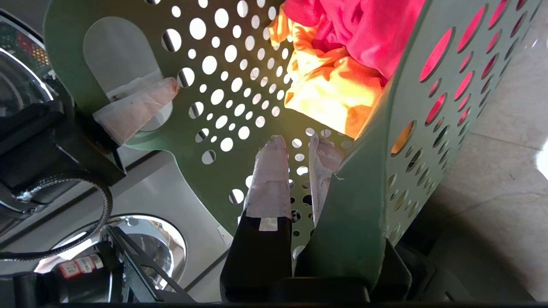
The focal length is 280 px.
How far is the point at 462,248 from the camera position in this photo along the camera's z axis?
0.480m

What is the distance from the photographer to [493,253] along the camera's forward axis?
47.0cm

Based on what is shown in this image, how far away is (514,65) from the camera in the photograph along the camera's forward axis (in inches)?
12.18

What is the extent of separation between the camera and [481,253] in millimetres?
475
